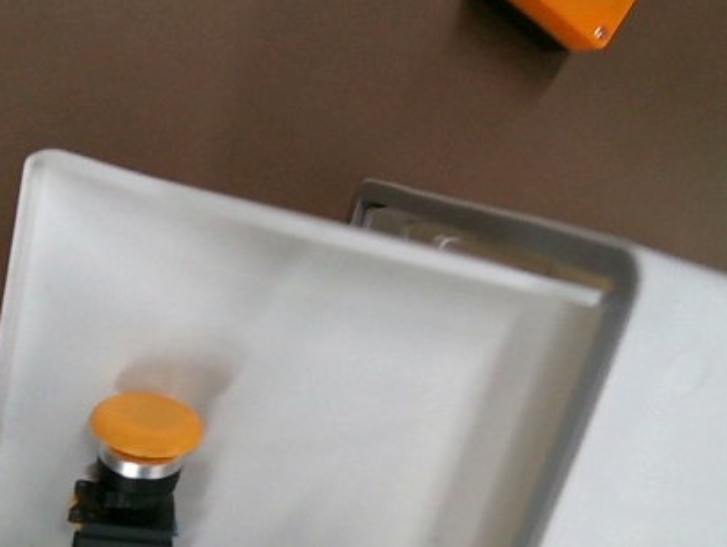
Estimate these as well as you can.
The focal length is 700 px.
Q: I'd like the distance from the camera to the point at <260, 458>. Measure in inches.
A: 10.6 inches
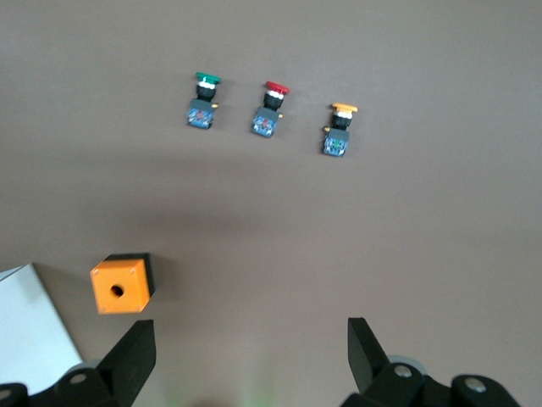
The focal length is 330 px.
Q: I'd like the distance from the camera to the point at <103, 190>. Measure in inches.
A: 21.6 inches
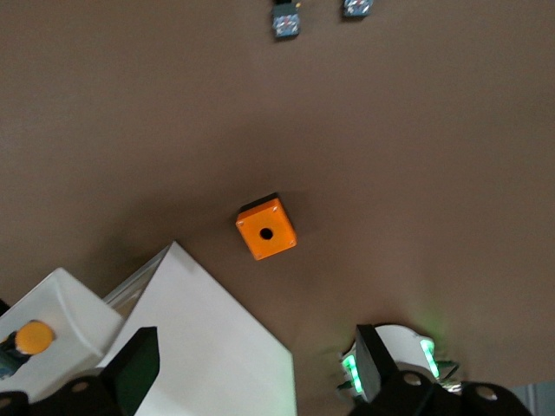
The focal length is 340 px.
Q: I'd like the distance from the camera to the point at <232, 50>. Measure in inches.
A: 19.4 inches
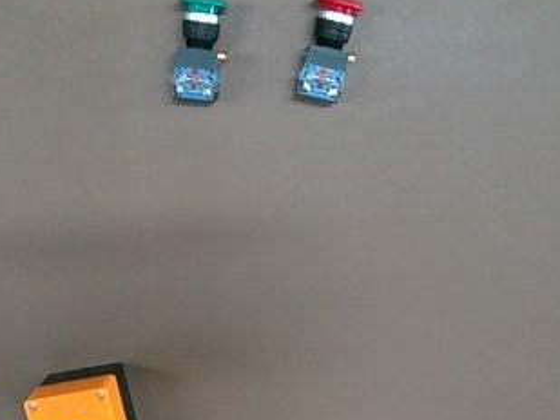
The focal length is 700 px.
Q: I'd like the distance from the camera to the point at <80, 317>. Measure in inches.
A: 24.2 inches
